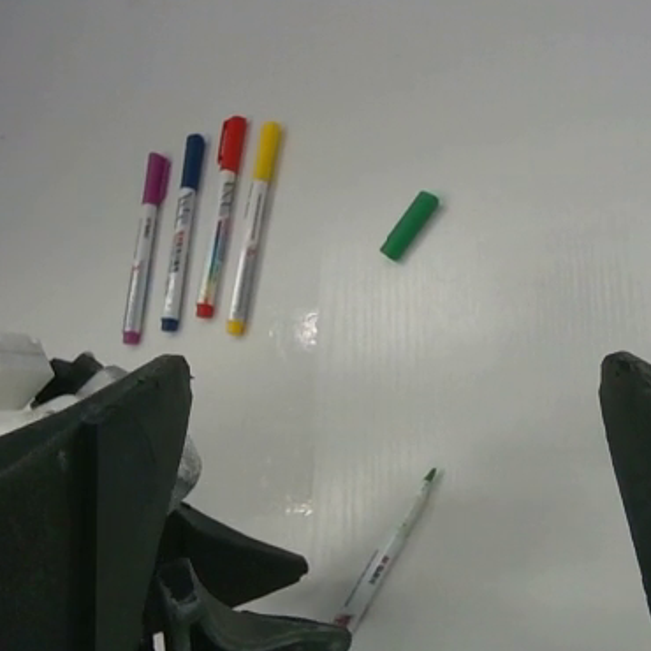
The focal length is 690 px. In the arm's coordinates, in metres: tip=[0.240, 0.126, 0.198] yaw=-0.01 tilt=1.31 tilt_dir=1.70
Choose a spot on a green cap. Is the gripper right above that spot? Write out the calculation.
Green cap: pixel (424, 206)
Spot straight below the gripper: (593, 473)
Offset right in the image ≈ -0.072 m
Offset up in the image ≈ 0.146 m
Image right, in the arm's axes = (cos(yaw), sin(yaw)) = (cos(-0.01), sin(-0.01)) = (1.000, -0.010)
Image up, in the arm's axes = (-sin(yaw), cos(yaw)) = (0.010, 1.000)
Move = offset right × image right + offset up × image up = -0.072 × (1.000, -0.010) + 0.146 × (0.010, 1.000) = (-0.071, 0.147) m
Target = tip + move = (0.240, 0.126) + (-0.071, 0.147) = (0.169, 0.273) m
Length of the move = √((-0.071)² + 0.147²) = 0.163 m
Lined up (within 0.02 m)? 0.163 ≥ 0.02, so no
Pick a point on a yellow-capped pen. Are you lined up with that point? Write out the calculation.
Yellow-capped pen: pixel (271, 132)
Spot straight below the gripper: (593, 473)
Offset right in the image ≈ -0.179 m
Offset up in the image ≈ 0.227 m
Image right, in the arm's axes = (cos(yaw), sin(yaw)) = (cos(-0.01), sin(-0.01)) = (1.000, -0.010)
Image up, in the arm's axes = (-sin(yaw), cos(yaw)) = (0.010, 1.000)
Move = offset right × image right + offset up × image up = -0.179 × (1.000, -0.010) + 0.227 × (0.010, 1.000) = (-0.177, 0.229) m
Target = tip + move = (0.240, 0.126) + (-0.177, 0.229) = (0.063, 0.355) m
Length of the move = √((-0.177)² + 0.229²) = 0.289 m
Lined up (within 0.02 m)? 0.289 ≥ 0.02, so no
